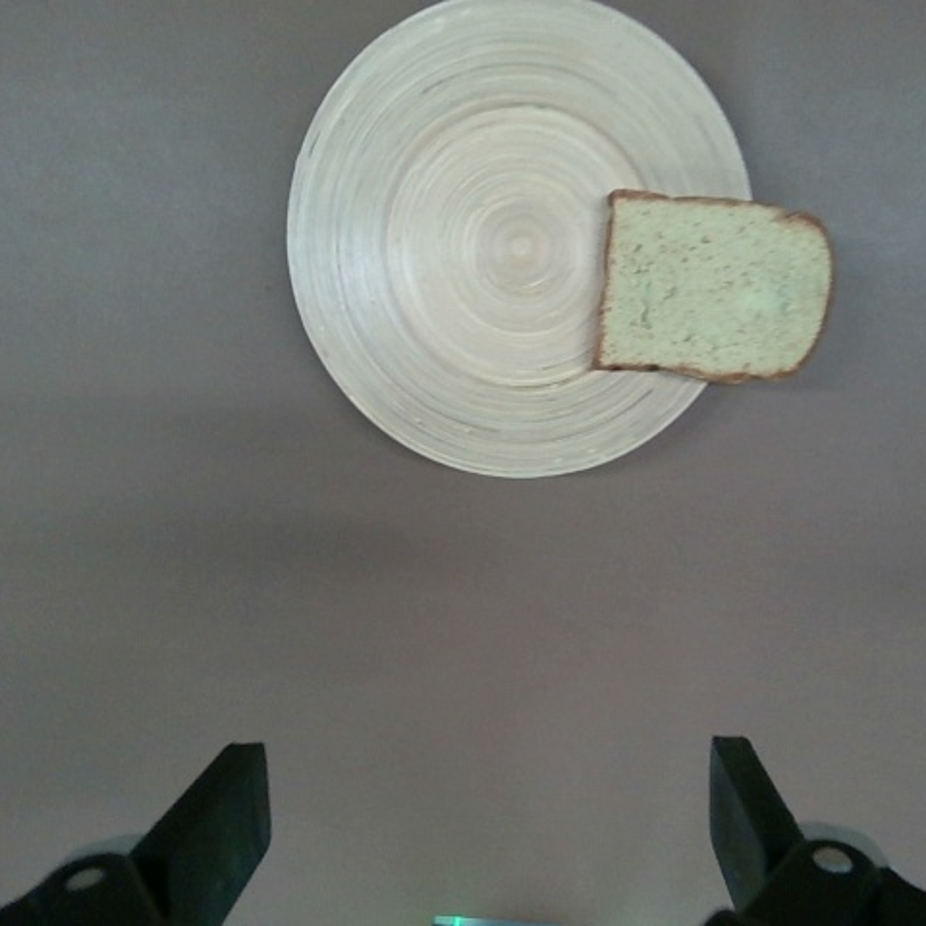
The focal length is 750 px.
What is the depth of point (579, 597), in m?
0.569
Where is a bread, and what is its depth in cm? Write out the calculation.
Position in the image: (716, 284)
Edges: (603, 278), (828, 301)
Size in the image = √((828 − 603)² + (301 − 278)²) = 226 px
Real size ≈ 14.0 cm
Depth = focal length × real size / size in the image = 750 × 14.0 / 226 = 46.5 cm
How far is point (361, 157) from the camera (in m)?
0.481
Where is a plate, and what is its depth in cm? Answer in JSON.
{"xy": [463, 155], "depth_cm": 49.0}
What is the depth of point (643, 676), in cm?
58.3
